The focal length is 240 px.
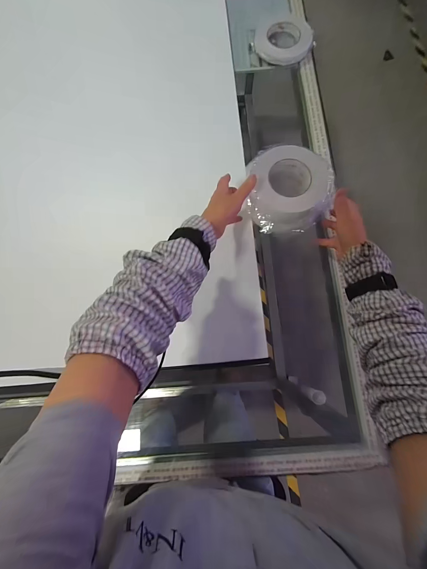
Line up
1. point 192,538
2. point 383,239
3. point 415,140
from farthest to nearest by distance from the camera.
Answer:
point 383,239 > point 415,140 > point 192,538

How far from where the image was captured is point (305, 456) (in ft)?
1.447

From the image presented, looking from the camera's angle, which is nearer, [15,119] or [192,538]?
[192,538]

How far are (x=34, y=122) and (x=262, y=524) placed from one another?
1528 mm

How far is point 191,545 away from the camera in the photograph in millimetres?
197

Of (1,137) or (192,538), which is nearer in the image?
(192,538)

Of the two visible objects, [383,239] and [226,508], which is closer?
[226,508]

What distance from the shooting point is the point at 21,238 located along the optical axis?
3.679ft

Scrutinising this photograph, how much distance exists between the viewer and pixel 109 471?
0.619 feet

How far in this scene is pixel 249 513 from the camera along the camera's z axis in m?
0.248

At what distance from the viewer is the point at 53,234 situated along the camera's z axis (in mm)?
1234

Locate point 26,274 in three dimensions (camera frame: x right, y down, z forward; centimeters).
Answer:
(-87.2, -4.6, 113.5)

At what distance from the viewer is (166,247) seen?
321mm

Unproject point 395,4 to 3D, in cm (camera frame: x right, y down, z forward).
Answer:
(113.1, -174.0, 150.9)

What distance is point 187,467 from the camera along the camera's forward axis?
444 mm

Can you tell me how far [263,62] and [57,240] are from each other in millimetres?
1172

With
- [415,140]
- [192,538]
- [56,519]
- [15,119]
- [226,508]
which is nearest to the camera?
[56,519]

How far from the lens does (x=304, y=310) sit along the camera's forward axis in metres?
1.292

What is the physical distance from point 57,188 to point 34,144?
7.79 inches

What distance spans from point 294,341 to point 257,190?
1.077 m

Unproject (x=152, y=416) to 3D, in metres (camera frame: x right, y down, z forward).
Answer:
(-0.282, 0.607, 1.119)

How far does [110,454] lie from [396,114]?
220.7 cm

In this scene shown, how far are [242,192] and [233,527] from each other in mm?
420
